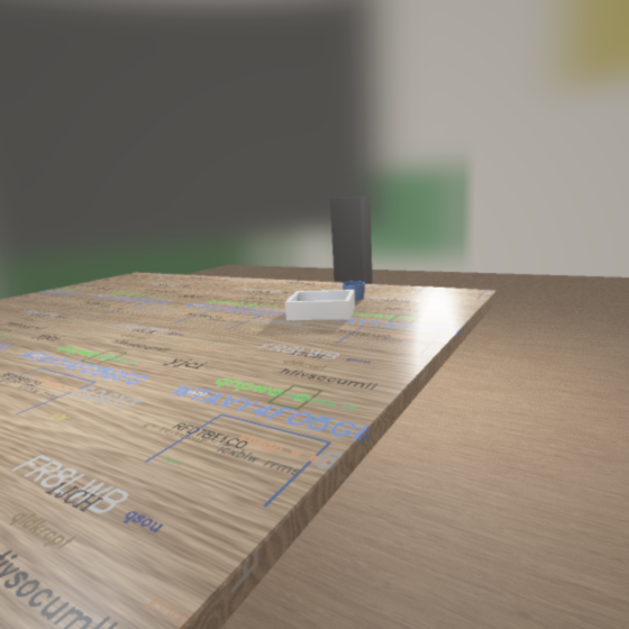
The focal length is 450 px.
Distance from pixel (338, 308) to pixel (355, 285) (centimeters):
16.0 centimetres
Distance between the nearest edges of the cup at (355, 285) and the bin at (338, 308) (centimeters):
5.1 centimetres
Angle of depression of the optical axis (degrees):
14°
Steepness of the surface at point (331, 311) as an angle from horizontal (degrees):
90°
